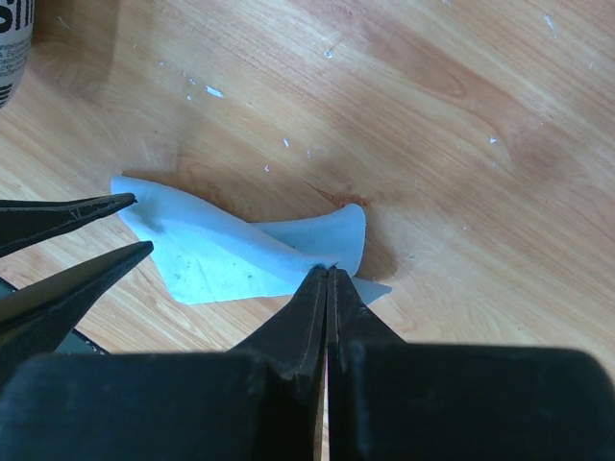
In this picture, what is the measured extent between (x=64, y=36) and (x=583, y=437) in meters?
0.236

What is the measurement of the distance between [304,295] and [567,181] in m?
0.106

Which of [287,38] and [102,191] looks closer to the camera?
[287,38]

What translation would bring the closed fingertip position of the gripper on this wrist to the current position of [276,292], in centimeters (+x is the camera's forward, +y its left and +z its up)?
(6.2, 1.7, -1.4)

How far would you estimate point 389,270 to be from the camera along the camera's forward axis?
186 millimetres

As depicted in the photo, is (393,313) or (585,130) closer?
(585,130)

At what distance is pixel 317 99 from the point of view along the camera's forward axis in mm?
164

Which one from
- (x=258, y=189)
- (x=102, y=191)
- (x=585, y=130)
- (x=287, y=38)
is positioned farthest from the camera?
(x=102, y=191)

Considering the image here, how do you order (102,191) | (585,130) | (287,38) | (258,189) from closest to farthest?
(585,130)
(287,38)
(258,189)
(102,191)

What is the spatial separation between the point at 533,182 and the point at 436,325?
0.257ft

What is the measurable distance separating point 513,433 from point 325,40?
0.495 feet

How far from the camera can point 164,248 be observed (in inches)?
8.72

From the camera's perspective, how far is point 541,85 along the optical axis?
0.134m

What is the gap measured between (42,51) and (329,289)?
7.41 inches

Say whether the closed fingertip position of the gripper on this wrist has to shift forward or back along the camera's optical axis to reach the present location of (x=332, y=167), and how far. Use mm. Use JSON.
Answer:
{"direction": "forward", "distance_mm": 25}

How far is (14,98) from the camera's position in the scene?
0.222 meters

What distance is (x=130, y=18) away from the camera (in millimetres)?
178

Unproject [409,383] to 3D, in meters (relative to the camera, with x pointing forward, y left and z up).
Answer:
(0.032, -0.008, -0.012)

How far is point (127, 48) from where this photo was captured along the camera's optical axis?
0.606 feet

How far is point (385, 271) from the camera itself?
18.7 cm

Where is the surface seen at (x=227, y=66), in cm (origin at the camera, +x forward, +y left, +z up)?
(17.2, 3.3, 6.8)

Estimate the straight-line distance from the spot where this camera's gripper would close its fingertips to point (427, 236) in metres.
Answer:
0.057

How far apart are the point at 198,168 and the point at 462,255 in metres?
0.127

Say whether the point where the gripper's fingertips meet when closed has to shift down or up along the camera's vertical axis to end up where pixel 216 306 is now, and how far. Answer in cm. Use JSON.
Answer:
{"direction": "down", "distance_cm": 2.6}

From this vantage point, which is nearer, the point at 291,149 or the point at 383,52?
the point at 383,52

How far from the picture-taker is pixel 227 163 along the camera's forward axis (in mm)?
192

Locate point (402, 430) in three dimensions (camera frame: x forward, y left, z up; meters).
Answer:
(0.030, -0.007, -0.015)
